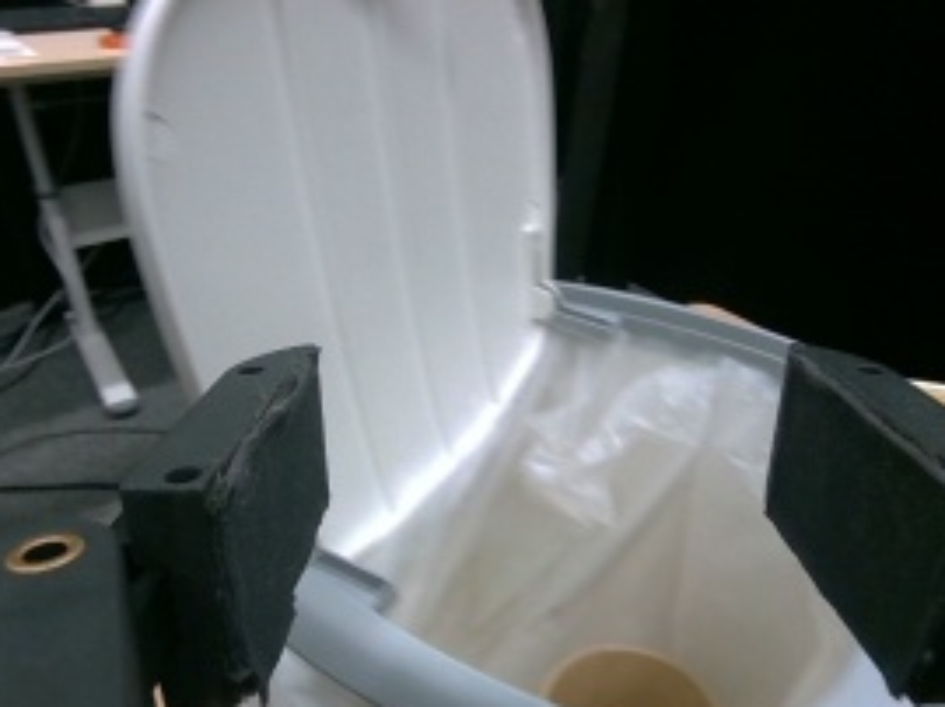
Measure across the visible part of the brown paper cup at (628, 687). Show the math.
Physical size ≈ 6.4 cm
Edges: (556, 673), (711, 704)
Size in pixels = √((711 - 556)² + (704 - 673)²) = 158 px
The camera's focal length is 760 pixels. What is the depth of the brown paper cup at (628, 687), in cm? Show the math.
Depth = focal length × physical size / size in pixels = 760 × 6.4 / 158 = 30.8 cm
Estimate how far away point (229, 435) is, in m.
0.081
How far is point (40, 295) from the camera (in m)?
2.035
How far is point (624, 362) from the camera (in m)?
0.289
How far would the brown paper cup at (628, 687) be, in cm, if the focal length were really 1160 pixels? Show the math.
Depth = focal length × physical size / size in pixels = 1160 × 6.4 / 158 = 47.0 cm
